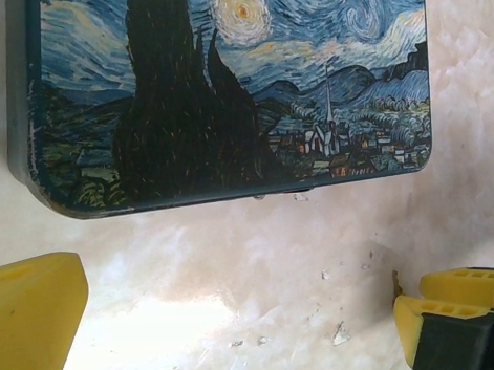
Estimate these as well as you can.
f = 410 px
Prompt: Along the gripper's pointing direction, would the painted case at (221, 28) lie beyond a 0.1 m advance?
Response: no

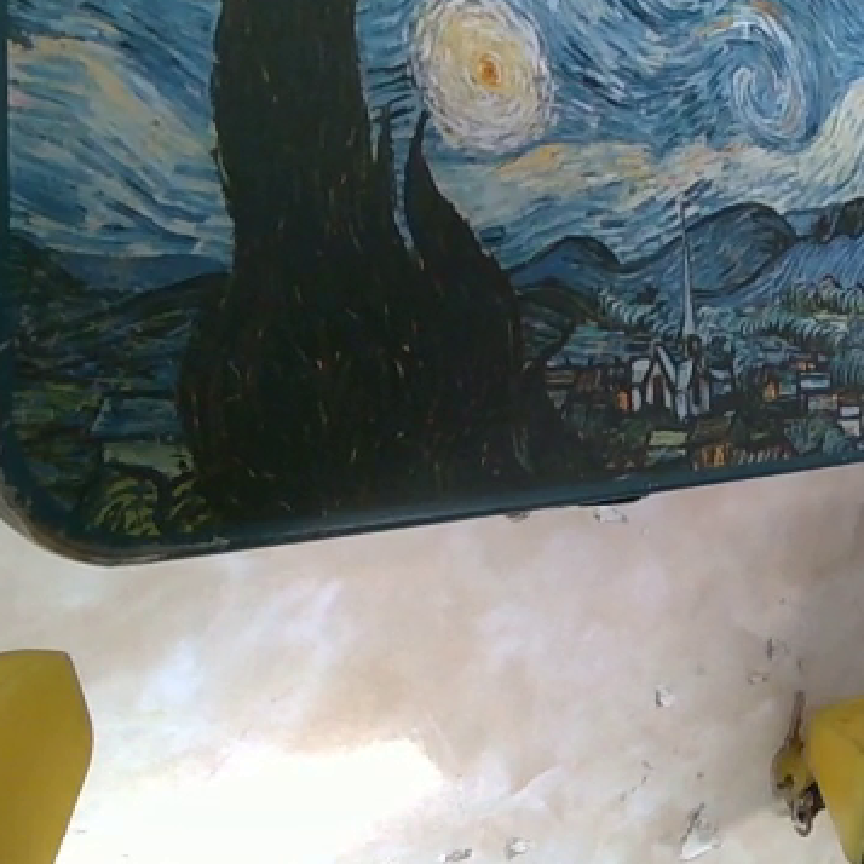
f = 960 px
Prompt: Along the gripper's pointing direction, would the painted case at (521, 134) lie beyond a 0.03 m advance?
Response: yes

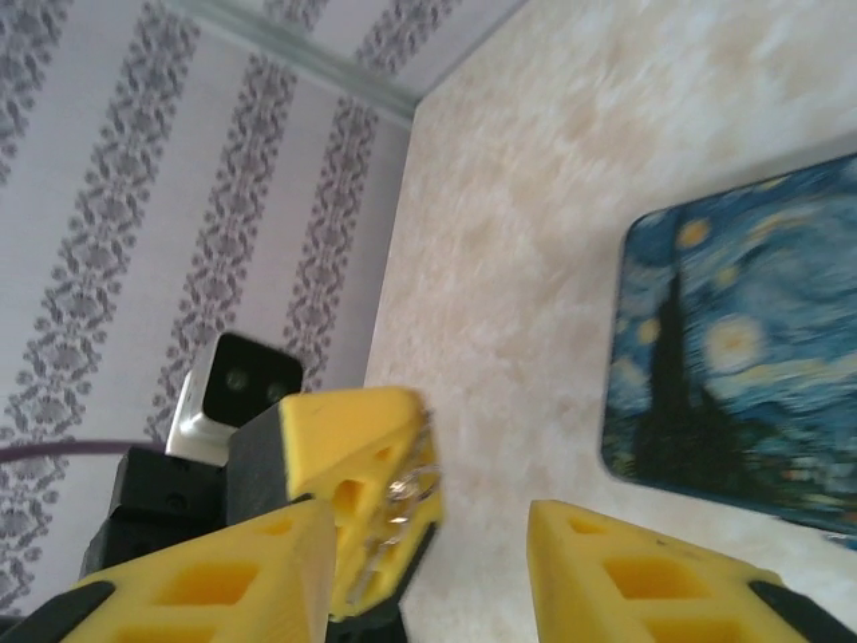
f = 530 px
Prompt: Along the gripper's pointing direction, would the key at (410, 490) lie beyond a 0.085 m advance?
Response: no

